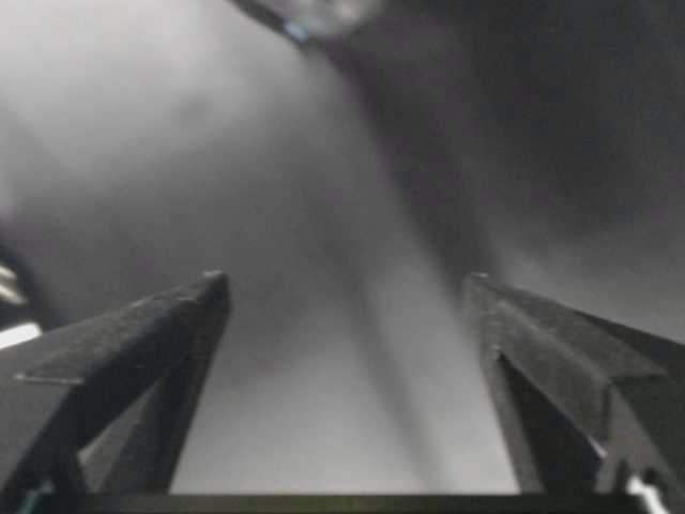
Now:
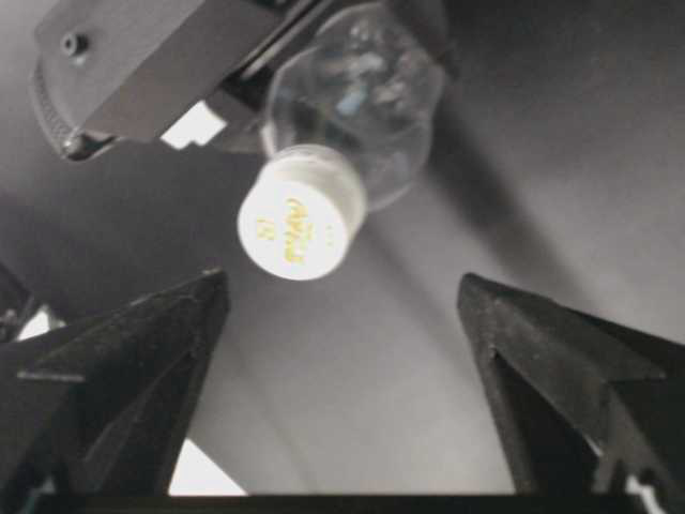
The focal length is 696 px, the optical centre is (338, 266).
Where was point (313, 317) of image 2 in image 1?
[219, 229]
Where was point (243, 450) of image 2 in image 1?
hidden
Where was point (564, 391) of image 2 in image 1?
on the gripper
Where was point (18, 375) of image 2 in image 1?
on the gripper
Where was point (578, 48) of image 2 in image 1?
out of view
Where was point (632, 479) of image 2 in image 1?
on the gripper
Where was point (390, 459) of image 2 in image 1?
[255, 426]
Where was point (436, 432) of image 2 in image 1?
[310, 395]
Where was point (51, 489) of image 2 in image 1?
on the gripper
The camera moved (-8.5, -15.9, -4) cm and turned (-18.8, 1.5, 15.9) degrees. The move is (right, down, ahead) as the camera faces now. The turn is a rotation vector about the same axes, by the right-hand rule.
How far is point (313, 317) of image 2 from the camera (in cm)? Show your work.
Same point in image 1: (219, 229)
Lens distortion: small
Without the rotation = (219, 229) rotated by (18.8, -1.5, -15.9) degrees = (152, 30)
Disparity in y = 30 - 317 = -287 px
Pixels from centre = 30 - 266 = -236 px
Depth = (focal length * move down - pixels from centre * move ahead) / disparity = (696 * (-15.9) - (-236) * (-4)) / (-287) = (-11066.4 - 944) / (-287) = -12010.4 / (-287) = 41.8 cm
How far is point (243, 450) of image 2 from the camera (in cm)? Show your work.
Same point in image 1: hidden, so can't triangulate
Depth by eye: about 49.2 cm
